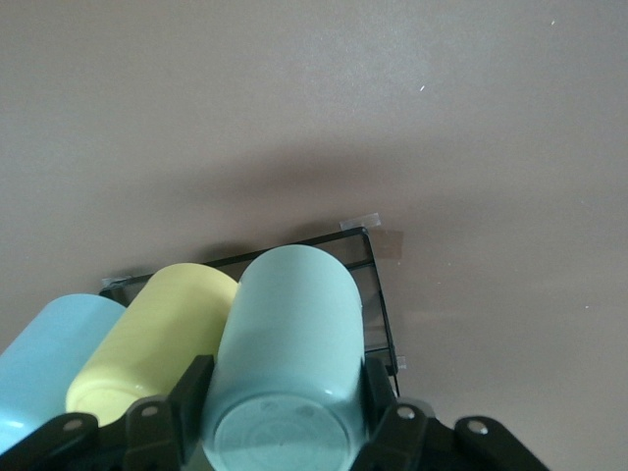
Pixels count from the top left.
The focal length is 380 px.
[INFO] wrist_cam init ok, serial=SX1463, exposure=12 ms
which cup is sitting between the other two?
The yellow cup is between the light blue and mint ones.
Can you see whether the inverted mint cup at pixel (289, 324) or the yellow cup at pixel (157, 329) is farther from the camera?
the yellow cup
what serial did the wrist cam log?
SX1463
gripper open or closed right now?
It's open, with the fingers apart.
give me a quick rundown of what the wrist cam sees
Three pastel cups, light blue, yellow and mint, are lined up at a black wire rack on a plain beige-grey surface. Black gripper parts show along the bottom edge. The rest of the surface is mostly bare apart from a few small specks and bits of tape by the rack.
